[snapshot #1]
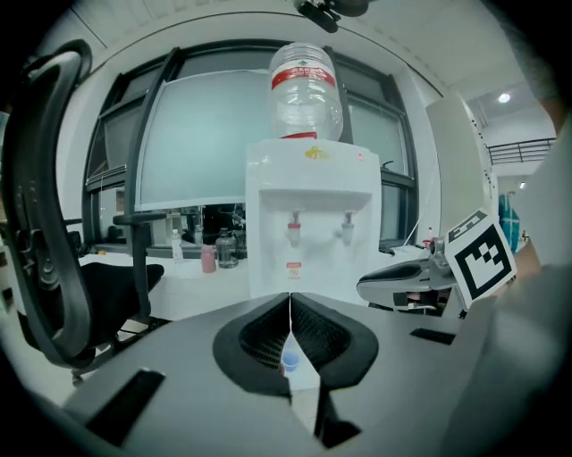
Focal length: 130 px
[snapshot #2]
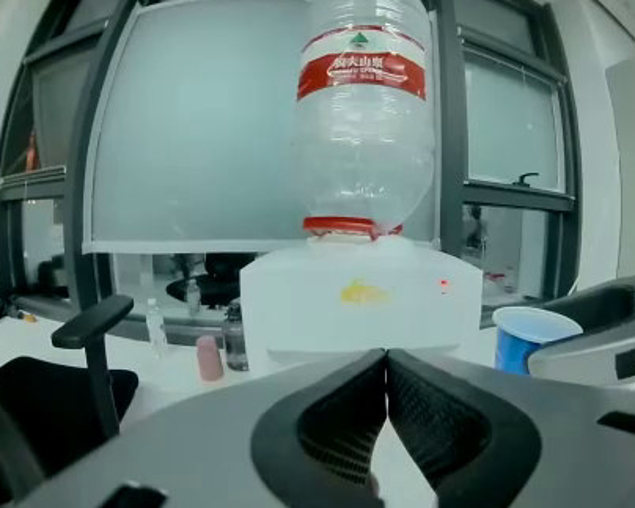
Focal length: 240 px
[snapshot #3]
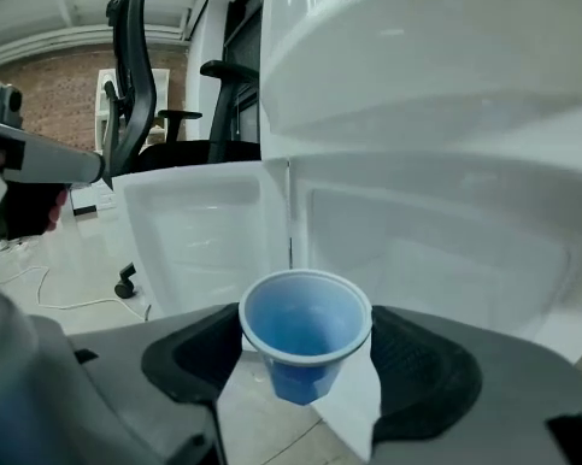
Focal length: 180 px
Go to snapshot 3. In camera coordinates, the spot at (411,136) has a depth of 5.6 cm.
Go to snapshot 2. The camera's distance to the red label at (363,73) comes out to 25.1 cm.
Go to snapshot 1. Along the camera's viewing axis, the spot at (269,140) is 23.5 cm out.
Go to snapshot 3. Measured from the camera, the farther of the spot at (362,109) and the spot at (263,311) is the spot at (263,311).
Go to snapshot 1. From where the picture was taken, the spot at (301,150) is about 23.8 cm away.
